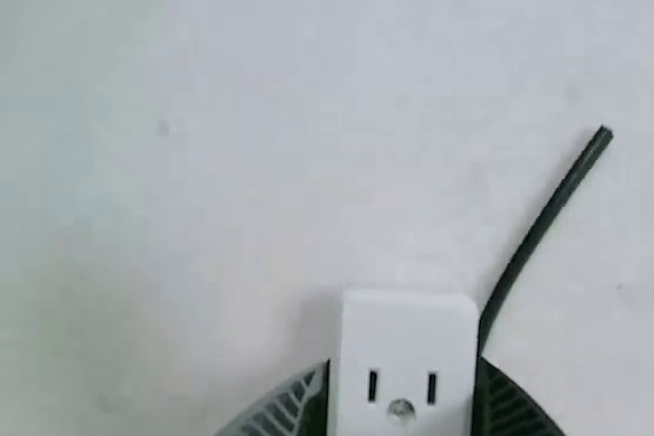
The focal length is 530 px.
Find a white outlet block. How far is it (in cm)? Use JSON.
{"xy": [404, 369], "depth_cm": 10.9}
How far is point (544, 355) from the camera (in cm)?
13.2
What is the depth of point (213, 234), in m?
0.137
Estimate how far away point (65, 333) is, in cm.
14.5
